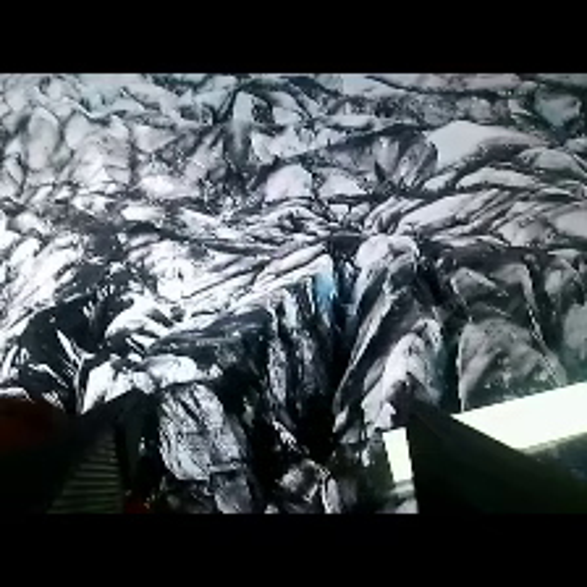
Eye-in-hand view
Prompt: If you measured straight from the spot at pixel [294, 273] to the spot at pixel [347, 328] with a ruler, what would you get? Give it in cm.
Response: 6.9 cm

Prompt: Estimate how far the spot at pixel [499, 292] lies from the spot at pixel [24, 431] in the physical scene. Give it in cm.
Response: 44.2 cm

Prompt: Can you tell how far the spot at pixel [499, 292] is from the camera? Give it in cm.
Response: 56.9 cm

Prompt: From the camera's point of view, is the spot at pixel [493, 373] more than 40 cm away? (yes/no)
Response: yes

Prompt: Guess how far the spot at pixel [24, 431] is from the lens. Give it in cm.
Response: 49.2 cm

Prompt: Estimate depth: the spot at pixel [153, 386]. Give it in cm.
Response: 51.2 cm

Prompt: What's the z-distance of the spot at pixel [294, 273] from the camera? Give it in cm.
Response: 54.6 cm

